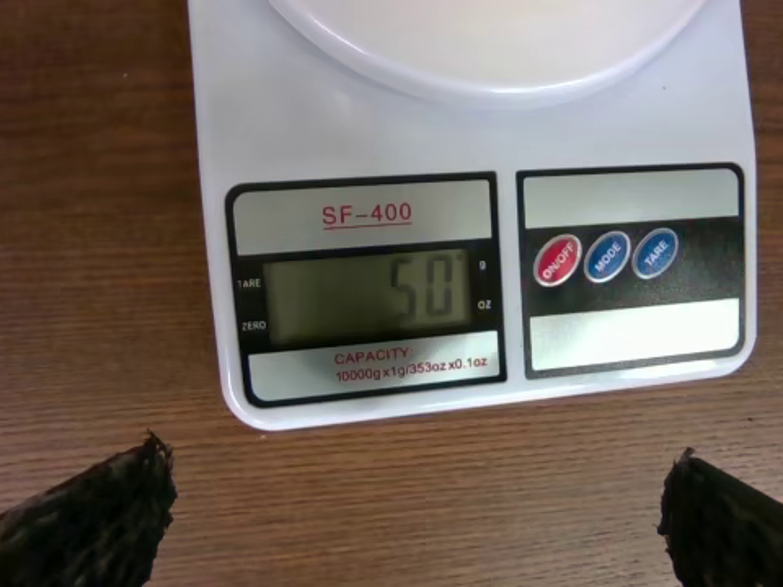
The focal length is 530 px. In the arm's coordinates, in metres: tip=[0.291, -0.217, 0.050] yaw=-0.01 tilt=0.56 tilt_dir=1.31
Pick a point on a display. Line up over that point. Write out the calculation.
Display: pixel (380, 294)
Where the gripper would land: (391, 427)
Gap right in the image ≈ -0.005 m
Gap up in the image ≈ 0.037 m
Image right, in the arm's axes = (cos(yaw), sin(yaw)) = (cos(-0.01), sin(-0.01)) = (1.000, -0.010)
Image up, in the arm's axes = (-sin(yaw), cos(yaw)) = (0.010, 1.000)
Move = gap right · image right + gap up · image up = -0.005 · (1.000, -0.010) + 0.037 · (0.010, 1.000) = (-0.005, 0.037) m
Goal = tip + move = (0.291, -0.217) + (-0.005, 0.037) = (0.286, -0.180) m
Distance to move = √((-0.005)² + 0.037²) = 0.037 m
Lined up before the move (within 0.02 m)? 0.037 ≥ 0.02, so no
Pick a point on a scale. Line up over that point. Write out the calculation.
Scale: pixel (482, 217)
Where the gripper would land: (391, 427)
Gap right in the image ≈ 0.020 m
Gap up in the image ≈ 0.058 m
Image right, in the arm's axes = (cos(yaw), sin(yaw)) = (cos(-0.01), sin(-0.01)) = (1.000, -0.010)
Image up, in the arm's axes = (-sin(yaw), cos(yaw)) = (0.010, 1.000)
Move = gap right · image right + gap up · image up = 0.020 · (1.000, -0.010) + 0.058 · (0.010, 1.000) = (0.021, 0.058) m
Goal = tip + move = (0.291, -0.217) + (0.021, 0.058) = (0.312, -0.159) m
Distance to move = √(0.021² + 0.058²) = 0.062 m
Lined up before the move (within 0.02 m)? 0.062 ≥ 0.02, so no
